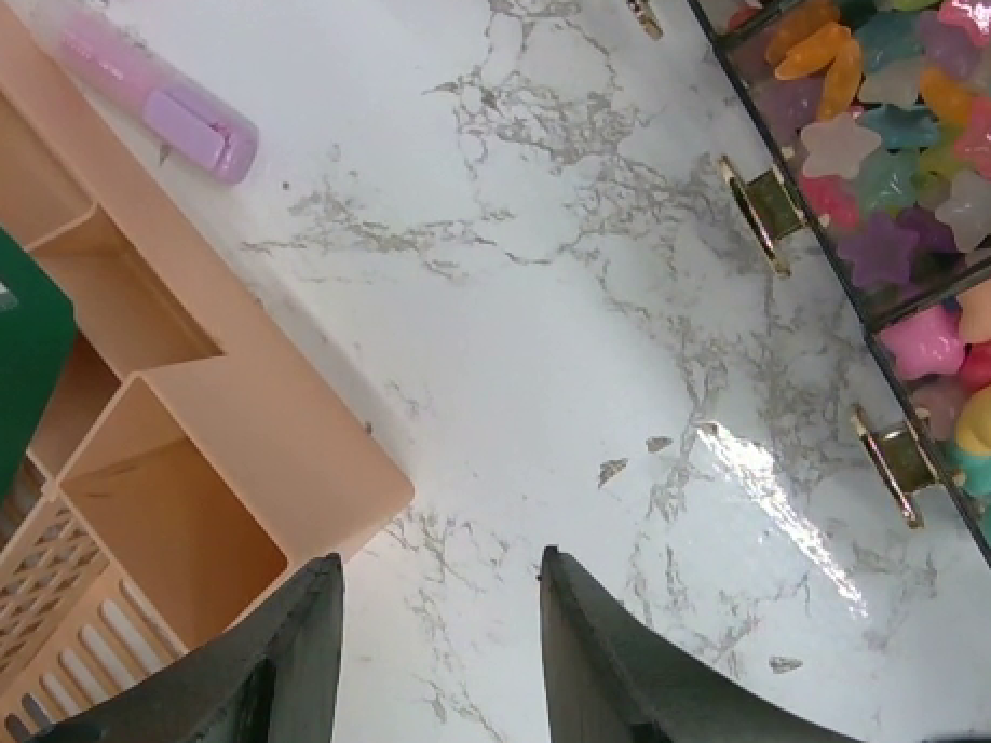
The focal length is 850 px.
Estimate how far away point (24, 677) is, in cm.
46.7
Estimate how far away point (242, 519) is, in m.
0.357
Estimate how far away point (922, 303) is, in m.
0.211
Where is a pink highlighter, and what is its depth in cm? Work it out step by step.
Position in the image: (156, 104)
Endpoints: (126, 111), (161, 61)
Size in pixels = √((161 - 126)² + (111 - 61)²) = 61 px
True size ≈ 2.5 cm
Distance from the camera = focal length × true size / size in pixels = 850 × 2.5 / 61 = 34.8 cm
